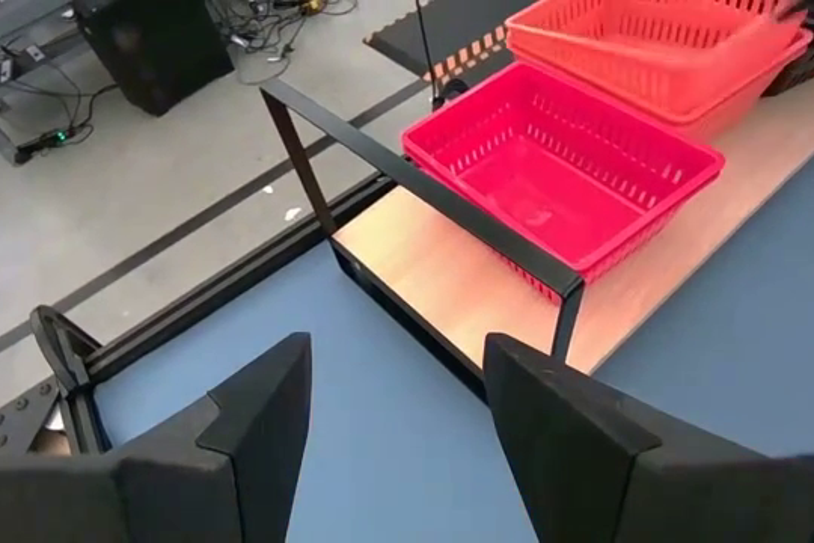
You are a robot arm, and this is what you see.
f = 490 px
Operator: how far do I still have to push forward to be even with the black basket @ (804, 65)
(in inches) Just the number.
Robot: 10.5
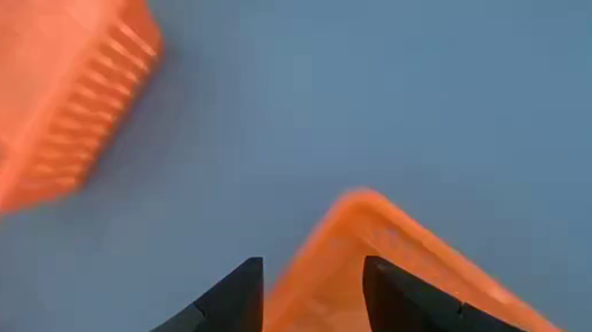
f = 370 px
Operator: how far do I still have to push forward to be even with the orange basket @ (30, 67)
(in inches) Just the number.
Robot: 4.4
